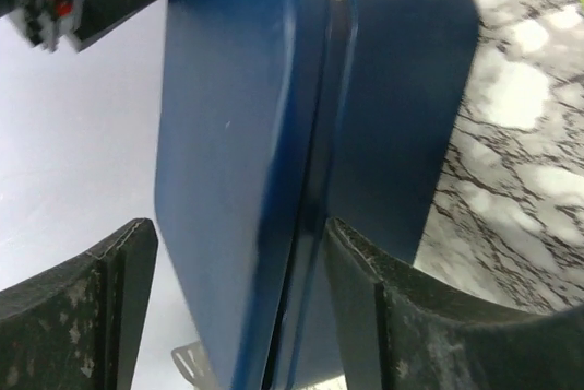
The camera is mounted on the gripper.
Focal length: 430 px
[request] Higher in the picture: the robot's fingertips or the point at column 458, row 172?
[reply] the point at column 458, row 172
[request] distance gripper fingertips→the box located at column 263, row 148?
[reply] ~3.2 cm
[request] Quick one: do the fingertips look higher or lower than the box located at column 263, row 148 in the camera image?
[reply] lower
